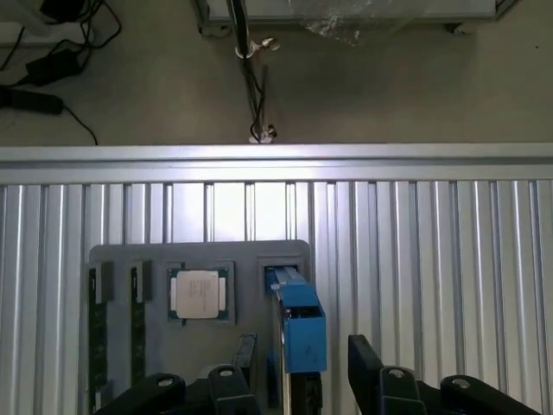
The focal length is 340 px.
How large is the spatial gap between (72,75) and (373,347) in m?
1.316

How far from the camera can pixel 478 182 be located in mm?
333

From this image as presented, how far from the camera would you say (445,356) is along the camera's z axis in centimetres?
31.9

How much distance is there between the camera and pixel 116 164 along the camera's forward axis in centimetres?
32.9

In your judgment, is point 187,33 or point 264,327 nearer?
point 264,327

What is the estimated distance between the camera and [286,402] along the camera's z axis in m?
0.166

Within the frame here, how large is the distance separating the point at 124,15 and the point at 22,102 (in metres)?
0.460

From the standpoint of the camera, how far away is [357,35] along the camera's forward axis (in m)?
1.108

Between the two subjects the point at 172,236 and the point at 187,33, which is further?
the point at 187,33

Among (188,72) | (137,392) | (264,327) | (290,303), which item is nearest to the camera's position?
(137,392)

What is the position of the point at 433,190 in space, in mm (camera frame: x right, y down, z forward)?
(155, -20, 333)

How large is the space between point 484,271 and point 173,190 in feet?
1.017

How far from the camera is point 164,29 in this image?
3.926ft

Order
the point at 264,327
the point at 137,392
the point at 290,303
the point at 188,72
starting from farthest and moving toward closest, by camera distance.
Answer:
the point at 188,72 → the point at 264,327 → the point at 290,303 → the point at 137,392

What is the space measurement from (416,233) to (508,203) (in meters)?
0.098

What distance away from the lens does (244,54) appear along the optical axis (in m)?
0.409

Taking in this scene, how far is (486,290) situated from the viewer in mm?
324

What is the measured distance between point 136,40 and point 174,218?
113.2 centimetres

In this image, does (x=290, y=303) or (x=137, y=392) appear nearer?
(x=137, y=392)

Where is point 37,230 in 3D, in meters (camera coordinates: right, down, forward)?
(-0.228, 0.018, 0.321)

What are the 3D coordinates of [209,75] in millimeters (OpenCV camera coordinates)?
(-233, -475, 1187)

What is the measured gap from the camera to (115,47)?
118.6cm
